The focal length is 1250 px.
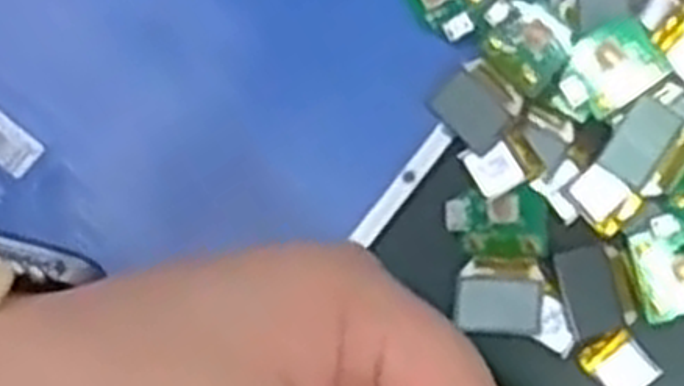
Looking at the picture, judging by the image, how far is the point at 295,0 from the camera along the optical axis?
1.072ft

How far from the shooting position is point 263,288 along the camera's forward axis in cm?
24.7

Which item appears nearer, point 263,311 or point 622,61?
point 263,311

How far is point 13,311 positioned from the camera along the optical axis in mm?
257

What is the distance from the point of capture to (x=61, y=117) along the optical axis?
330mm

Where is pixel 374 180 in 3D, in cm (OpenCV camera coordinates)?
(0.8, -0.3, 31.9)

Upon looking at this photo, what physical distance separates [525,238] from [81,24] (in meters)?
0.130

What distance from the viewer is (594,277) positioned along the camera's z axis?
1.016 ft

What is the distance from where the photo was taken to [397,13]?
32.5 cm

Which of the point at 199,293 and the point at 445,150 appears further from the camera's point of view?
the point at 445,150

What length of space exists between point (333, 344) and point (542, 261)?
8.7 cm

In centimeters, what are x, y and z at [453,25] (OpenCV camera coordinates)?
(2.9, -4.3, 31.8)

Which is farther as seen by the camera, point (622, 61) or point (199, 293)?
point (622, 61)

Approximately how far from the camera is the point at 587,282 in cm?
31.0

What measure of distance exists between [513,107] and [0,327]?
0.442 feet

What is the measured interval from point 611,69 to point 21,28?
156 mm

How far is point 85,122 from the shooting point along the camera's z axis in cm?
32.9

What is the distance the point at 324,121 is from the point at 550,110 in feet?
0.191

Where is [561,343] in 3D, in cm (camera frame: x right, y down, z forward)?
(5.5, 3.8, 31.2)

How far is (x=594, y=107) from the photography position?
1.010ft

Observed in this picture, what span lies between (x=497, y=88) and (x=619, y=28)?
0.034 m
